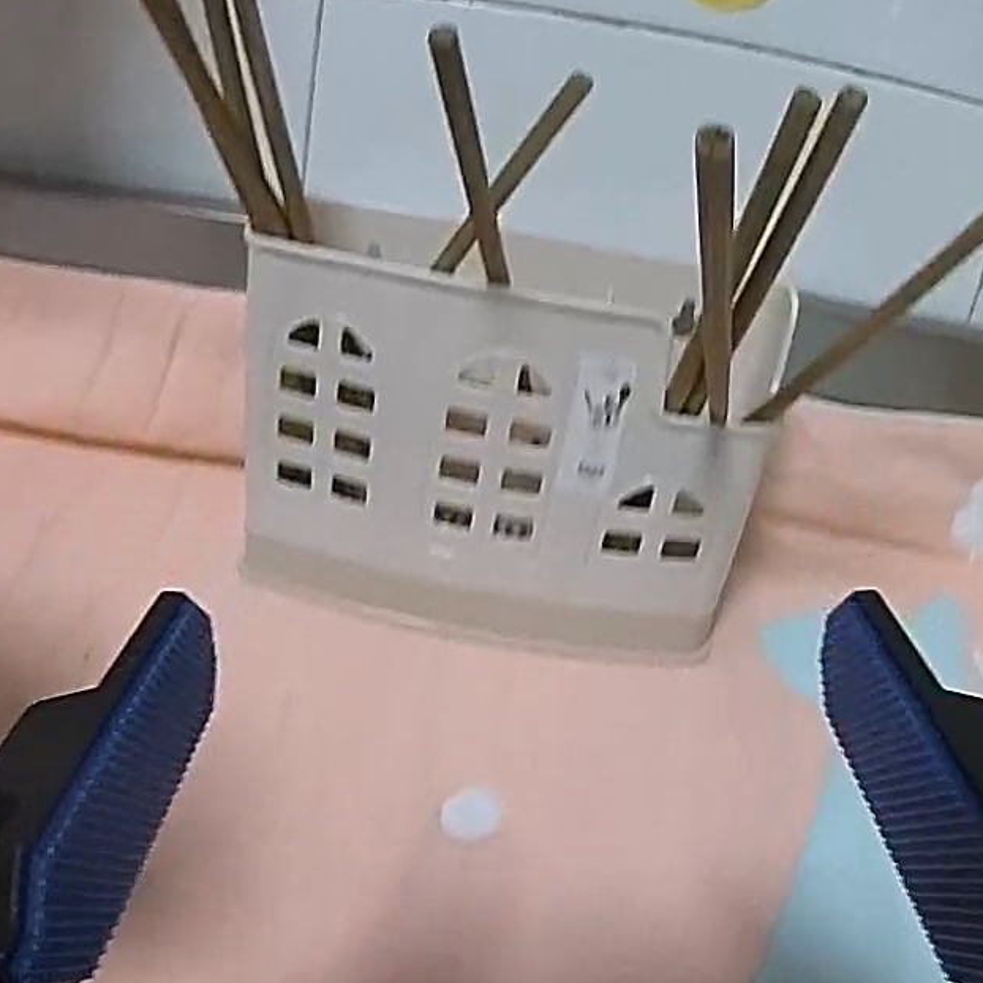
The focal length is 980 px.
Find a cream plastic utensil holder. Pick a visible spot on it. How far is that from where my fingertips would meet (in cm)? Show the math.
Where the fingertips would meet: at (518, 621), depth: about 12.9 cm
Cream plastic utensil holder: at (465, 459), depth: about 33.8 cm
Ahead = object depth - fingertip depth = 33.8 - 12.9 = 20.9 cm
Right of the fingertips: about -1.7 cm
Down from the fingertips: about 0.0 cm
Distance = sqrt(ahead^2 + right^2 + down^2) = sqrt(20.9^2 + (-1.7)^2 + 0.0^2) = 21.0 cm
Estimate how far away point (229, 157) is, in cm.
29.7
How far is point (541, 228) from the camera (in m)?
0.448
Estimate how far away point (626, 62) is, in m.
0.416
